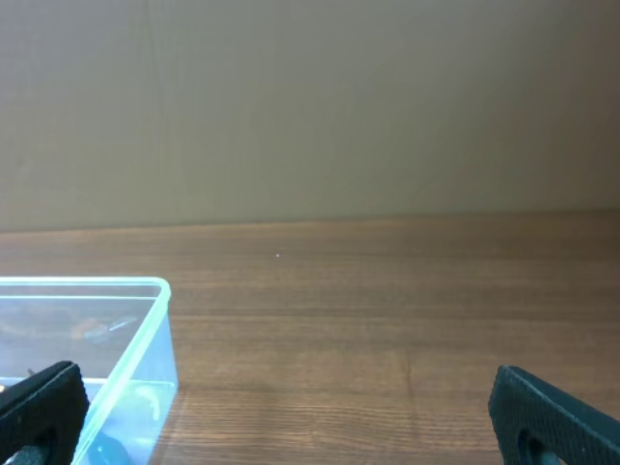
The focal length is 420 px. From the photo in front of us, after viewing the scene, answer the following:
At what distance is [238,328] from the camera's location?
0.413m

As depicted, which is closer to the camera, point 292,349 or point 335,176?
point 292,349

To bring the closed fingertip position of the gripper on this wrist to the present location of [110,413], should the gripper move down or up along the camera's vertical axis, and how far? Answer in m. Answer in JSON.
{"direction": "down", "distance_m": 0.058}

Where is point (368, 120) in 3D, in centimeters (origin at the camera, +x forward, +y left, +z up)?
(58.3, -8.0, 15.5)

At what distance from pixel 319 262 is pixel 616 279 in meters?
0.324

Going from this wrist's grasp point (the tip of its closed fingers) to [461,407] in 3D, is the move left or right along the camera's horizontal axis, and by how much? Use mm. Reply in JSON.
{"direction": "right", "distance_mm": 118}

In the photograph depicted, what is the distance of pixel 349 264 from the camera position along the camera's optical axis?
1.696 ft

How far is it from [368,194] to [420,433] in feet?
1.264

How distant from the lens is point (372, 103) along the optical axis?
573 mm

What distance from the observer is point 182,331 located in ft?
1.350

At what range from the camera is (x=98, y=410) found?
203 millimetres

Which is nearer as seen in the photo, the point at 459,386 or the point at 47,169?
the point at 459,386

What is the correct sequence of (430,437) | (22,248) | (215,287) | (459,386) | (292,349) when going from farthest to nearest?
(22,248) > (215,287) > (292,349) > (459,386) > (430,437)

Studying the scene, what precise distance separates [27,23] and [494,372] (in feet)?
2.224

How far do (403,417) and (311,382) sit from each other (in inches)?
3.02

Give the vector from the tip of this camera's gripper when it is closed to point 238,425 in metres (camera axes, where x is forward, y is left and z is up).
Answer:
(0.215, 0.049, -0.110)

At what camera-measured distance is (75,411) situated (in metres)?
0.089

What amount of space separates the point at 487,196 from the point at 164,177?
0.482m

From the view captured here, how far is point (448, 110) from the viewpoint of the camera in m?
0.577

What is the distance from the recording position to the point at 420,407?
32.0 centimetres

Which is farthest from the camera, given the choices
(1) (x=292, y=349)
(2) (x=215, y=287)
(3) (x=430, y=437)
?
(2) (x=215, y=287)

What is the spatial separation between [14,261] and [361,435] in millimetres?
534

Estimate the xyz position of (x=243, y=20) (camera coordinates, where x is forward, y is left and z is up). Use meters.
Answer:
(0.527, 0.085, 0.271)

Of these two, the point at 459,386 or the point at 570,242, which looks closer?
the point at 459,386

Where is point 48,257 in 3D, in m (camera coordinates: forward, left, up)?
(0.573, 0.371, -0.036)

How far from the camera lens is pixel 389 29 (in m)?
0.532

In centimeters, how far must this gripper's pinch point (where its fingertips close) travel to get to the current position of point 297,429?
23.8
